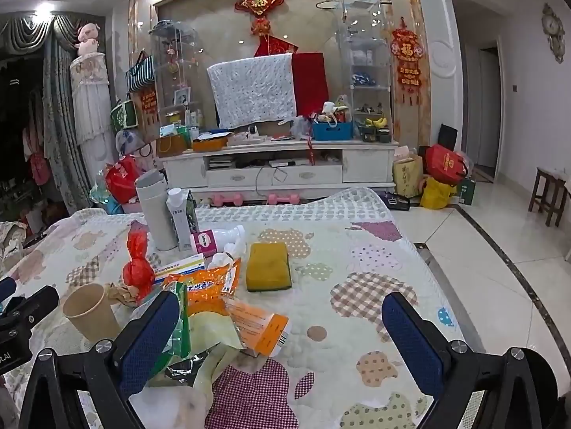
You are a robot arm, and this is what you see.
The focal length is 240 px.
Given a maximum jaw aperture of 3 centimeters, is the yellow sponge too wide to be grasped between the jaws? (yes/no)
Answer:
yes
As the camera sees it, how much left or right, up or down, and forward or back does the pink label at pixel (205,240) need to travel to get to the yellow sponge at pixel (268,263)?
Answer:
12.0 centimeters to the right, 3.0 centimeters down, 7.2 centimeters back
